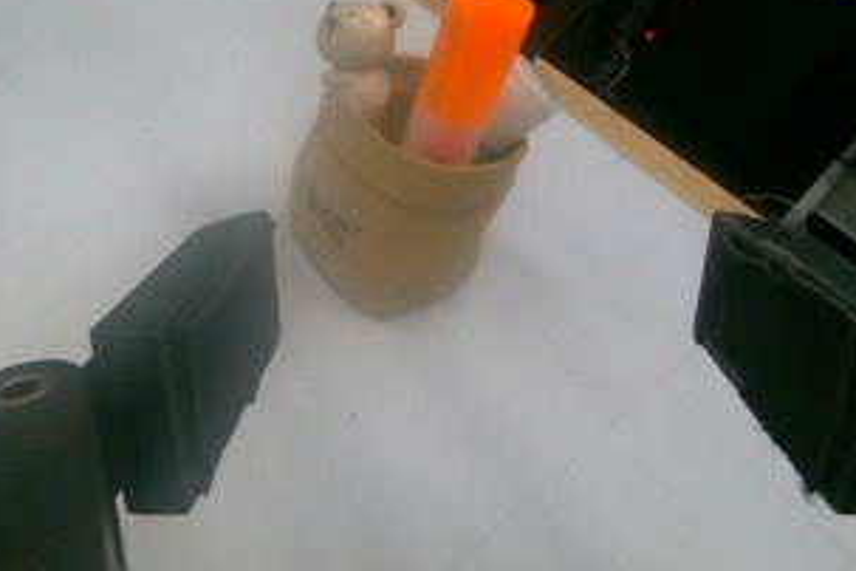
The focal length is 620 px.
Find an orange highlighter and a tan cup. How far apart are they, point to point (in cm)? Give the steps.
Orange highlighter: pixel (487, 12), depth ≈ 17.0 cm
Tan cup: pixel (394, 210), depth ≈ 21.0 cm
Offset in the image plane ≈ 6.1 cm
Depth offset = 21.0 - 17.0 = 4.0 cm
Distance = √(offset in the image plane² + depth offset²) = √(6.1² + 4.0²) = 7.3 cm
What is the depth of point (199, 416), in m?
0.069
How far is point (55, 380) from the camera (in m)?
0.061
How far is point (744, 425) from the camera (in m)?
0.260
